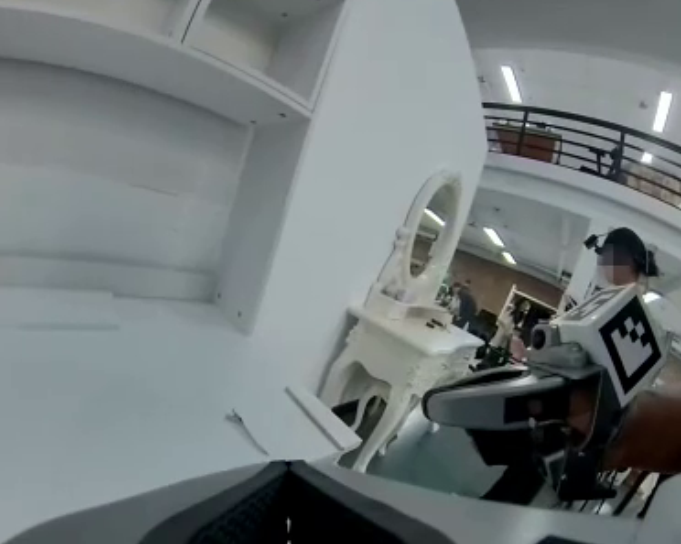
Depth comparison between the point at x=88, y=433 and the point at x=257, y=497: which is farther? The point at x=88, y=433 is further away.
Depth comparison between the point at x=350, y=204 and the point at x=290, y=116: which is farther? The point at x=350, y=204 is further away.
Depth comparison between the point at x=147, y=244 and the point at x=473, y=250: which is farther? The point at x=473, y=250 is further away.
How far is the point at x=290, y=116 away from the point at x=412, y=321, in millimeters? Best guess: 1185mm.
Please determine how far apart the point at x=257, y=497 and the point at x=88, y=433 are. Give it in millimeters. I get 300mm.
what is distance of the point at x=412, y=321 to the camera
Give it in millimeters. Estimated at 1478mm.
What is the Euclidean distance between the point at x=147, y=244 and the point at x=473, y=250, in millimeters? I'd say 5649mm.
